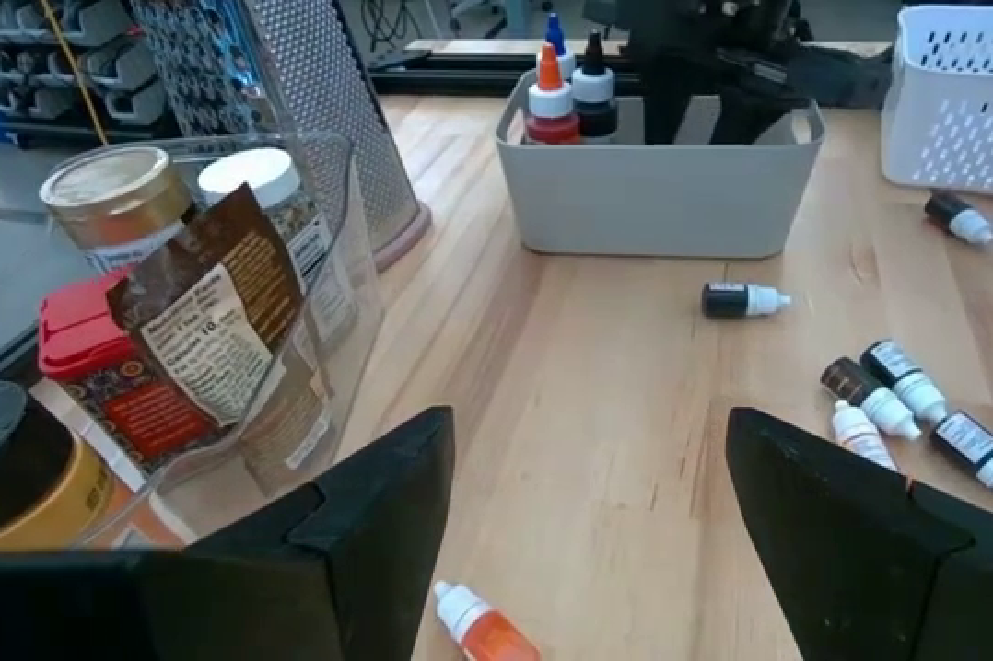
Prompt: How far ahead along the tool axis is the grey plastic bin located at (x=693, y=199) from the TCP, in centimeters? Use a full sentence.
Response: Depth-wise, along the approach, the grey plastic bin located at (x=693, y=199) lies in front of the fingers by 24.1 cm.

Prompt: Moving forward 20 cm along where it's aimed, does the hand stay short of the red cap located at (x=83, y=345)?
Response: No

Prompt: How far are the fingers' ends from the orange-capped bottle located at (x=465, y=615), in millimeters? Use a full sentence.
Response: Right now, the orange-capped bottle located at (x=465, y=615) is 138 mm from the gripper tips.

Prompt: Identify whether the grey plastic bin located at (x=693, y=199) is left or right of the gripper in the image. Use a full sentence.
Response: To line up with the grey plastic bin located at (x=693, y=199), the gripper must shift right.

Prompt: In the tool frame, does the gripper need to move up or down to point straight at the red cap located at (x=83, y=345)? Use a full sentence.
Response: For pointing at the red cap located at (x=83, y=345), the required vertical shift in the gripper's own frame is down.

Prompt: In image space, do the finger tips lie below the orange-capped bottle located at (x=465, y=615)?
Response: No.

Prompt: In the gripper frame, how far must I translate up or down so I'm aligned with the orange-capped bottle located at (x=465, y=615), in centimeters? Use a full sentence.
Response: The up/down move of the end effector in its own frame that lines it up with the orange-capped bottle located at (x=465, y=615) is 11.3 cm down.

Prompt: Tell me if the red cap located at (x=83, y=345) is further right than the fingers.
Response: No

